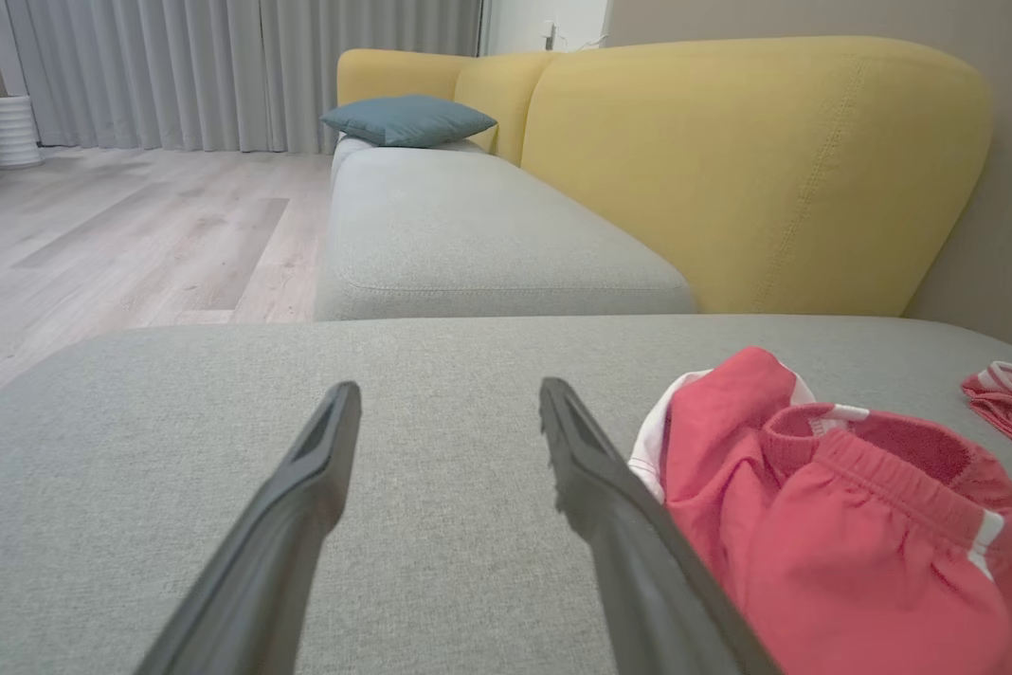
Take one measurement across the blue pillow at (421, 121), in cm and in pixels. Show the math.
Actual span ~ 64.9 cm
Edge pixels: (322, 121), (496, 121)
Apparent span = 496 - 322 = 174 px
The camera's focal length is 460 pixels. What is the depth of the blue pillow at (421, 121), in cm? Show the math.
Depth = focal length * actual span / apparent span = 460 * 64.9 / 174 = 171.6 cm
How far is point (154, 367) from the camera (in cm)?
35.3
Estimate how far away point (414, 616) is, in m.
0.196
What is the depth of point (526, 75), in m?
1.519
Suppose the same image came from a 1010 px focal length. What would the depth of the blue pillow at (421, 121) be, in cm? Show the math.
Depth = focal length * actual span / apparent span = 1010 * 64.9 / 174 = 376.7 cm
